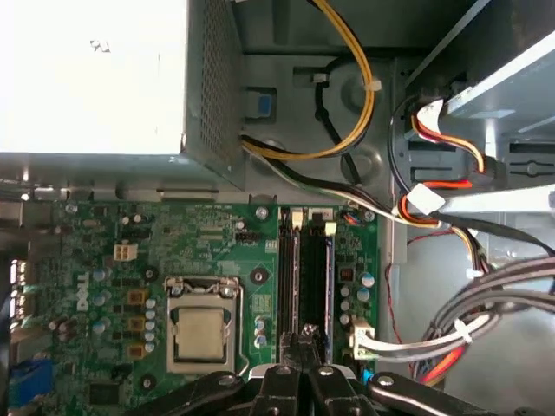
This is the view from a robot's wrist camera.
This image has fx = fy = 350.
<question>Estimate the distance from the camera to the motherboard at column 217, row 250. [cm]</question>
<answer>Approximately 23.6cm.</answer>
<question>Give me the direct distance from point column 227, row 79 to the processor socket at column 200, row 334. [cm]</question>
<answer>That's roughly 16.2cm.</answer>
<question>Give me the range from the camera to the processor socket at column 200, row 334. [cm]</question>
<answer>About 22.9cm.</answer>
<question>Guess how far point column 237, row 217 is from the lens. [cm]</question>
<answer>Somewhere near 23.7cm.</answer>
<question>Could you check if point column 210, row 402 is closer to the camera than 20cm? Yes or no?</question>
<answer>yes</answer>
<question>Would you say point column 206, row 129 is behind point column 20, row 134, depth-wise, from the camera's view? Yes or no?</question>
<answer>yes</answer>
